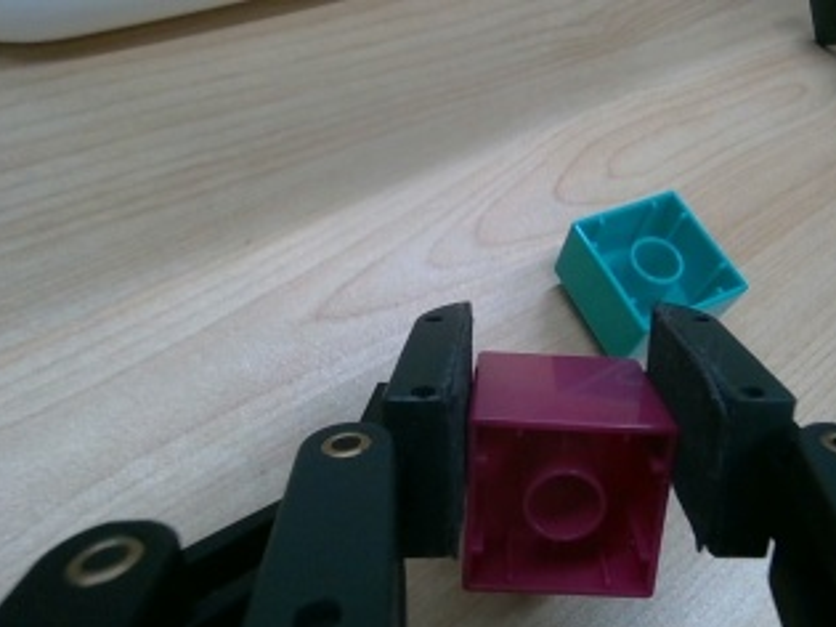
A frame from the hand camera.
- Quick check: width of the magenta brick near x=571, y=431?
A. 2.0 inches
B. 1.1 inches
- B
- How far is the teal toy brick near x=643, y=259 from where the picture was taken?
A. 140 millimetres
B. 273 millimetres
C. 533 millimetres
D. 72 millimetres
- A
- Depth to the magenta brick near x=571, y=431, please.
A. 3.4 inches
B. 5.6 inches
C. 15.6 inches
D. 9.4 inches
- A
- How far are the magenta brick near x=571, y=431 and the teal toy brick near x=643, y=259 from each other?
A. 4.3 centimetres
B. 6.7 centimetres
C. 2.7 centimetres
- B
